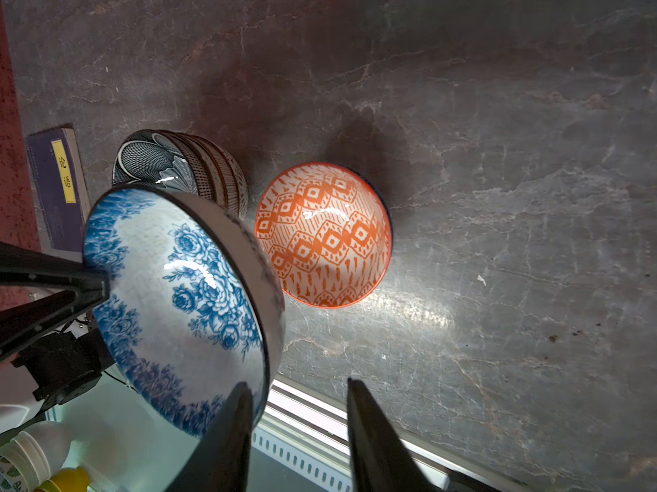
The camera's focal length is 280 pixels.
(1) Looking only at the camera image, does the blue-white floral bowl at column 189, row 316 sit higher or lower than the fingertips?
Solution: In the camera image, the blue-white floral bowl at column 189, row 316 appears higher than the fingertips.
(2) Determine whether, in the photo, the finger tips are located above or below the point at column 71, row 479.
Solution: In the photo, the finger tips are above the point at column 71, row 479.
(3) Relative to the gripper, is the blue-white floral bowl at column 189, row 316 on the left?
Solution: Yes
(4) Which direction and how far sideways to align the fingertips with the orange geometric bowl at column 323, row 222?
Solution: 2.6 centimetres to the right or so.
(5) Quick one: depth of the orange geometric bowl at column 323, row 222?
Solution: 27.5 centimetres.
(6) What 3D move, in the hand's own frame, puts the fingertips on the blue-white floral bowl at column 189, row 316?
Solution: It's 6.8 centimetres to the left, 3.1 centimetres down and 7.5 centimetres forward in the gripper's frame.
